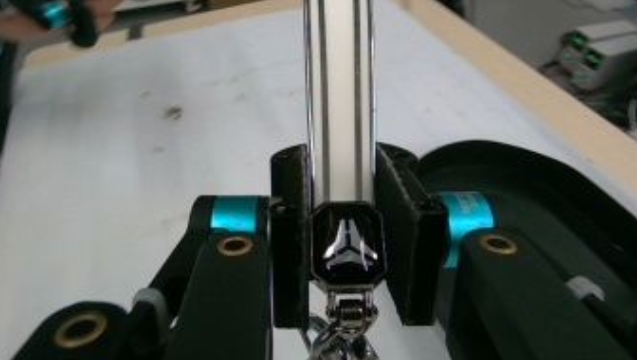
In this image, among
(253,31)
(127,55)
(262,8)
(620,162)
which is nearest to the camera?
(620,162)

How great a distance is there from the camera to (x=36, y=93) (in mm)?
450

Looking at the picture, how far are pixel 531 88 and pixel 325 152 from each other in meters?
0.46

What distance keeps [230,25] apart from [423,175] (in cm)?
35.7

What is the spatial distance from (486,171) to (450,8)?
4.108ft

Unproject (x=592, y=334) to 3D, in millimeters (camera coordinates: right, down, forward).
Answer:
(34, 19, 53)

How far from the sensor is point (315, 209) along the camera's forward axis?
0.302ft

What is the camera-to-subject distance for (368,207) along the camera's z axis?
0.302ft

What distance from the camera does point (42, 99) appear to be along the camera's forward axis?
44.3 centimetres

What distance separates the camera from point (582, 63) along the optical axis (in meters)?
1.52

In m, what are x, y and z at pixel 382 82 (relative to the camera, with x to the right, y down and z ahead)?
(0.069, -0.108, 0.455)

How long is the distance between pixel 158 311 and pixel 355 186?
1.93 inches

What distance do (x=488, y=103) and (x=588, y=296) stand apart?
1.296 ft

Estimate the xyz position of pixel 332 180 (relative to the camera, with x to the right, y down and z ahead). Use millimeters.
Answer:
(3, 0, 94)

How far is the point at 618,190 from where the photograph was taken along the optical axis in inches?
13.86

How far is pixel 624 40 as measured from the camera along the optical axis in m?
1.47

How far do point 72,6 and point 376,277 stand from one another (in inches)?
10.55

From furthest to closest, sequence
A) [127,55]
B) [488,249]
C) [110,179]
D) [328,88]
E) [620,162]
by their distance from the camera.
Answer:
[127,55]
[620,162]
[110,179]
[328,88]
[488,249]

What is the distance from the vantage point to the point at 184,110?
426mm

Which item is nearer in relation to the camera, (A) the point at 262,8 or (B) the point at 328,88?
(B) the point at 328,88

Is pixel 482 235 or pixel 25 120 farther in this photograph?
pixel 25 120

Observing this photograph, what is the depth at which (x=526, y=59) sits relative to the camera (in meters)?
1.73

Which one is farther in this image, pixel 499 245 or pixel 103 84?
pixel 103 84
